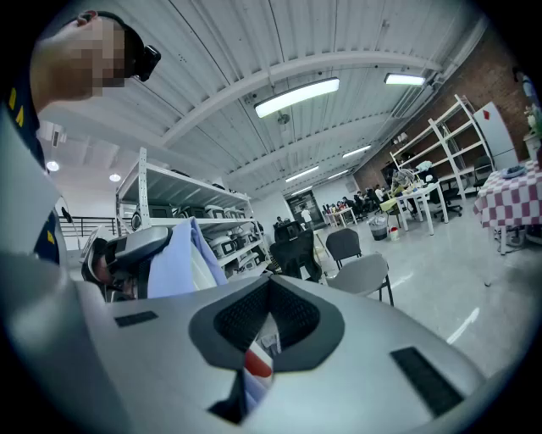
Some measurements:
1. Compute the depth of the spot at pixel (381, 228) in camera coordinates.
About 90.5 inches.
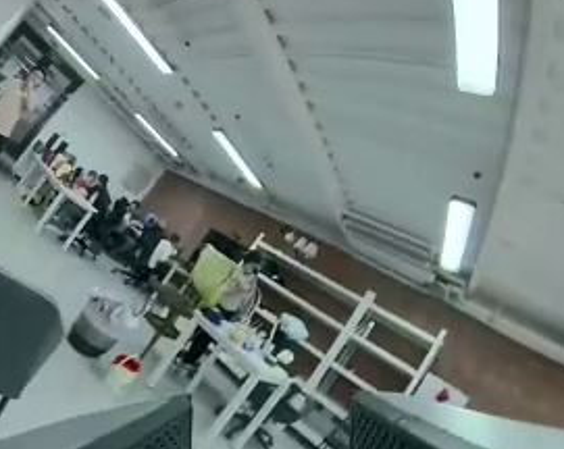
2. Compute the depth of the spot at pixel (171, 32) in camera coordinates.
About 131.0 inches.
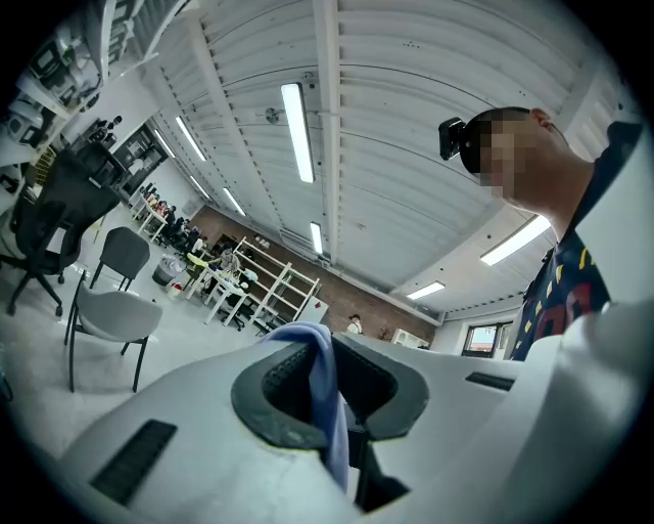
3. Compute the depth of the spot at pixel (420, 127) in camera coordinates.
About 42.5 inches.
